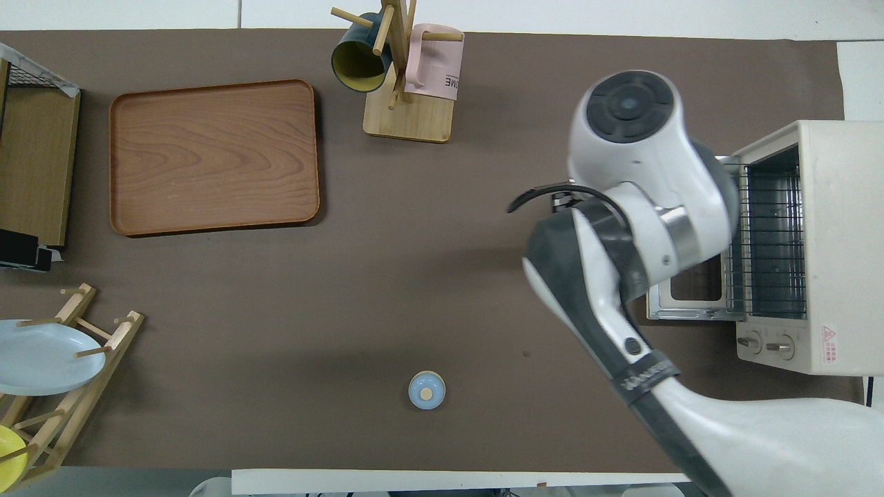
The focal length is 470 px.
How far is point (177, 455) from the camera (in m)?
0.811
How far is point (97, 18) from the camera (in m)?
0.891
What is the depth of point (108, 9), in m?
0.892
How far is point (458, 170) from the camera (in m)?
0.870
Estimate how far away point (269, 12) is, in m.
0.888
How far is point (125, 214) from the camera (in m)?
0.848
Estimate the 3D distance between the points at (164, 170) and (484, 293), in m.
0.618
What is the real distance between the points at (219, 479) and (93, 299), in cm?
40.6
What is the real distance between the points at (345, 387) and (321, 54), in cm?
61.1
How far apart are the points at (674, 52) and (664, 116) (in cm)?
64.1
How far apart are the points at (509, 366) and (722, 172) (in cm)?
53.6
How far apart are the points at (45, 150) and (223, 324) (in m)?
0.450
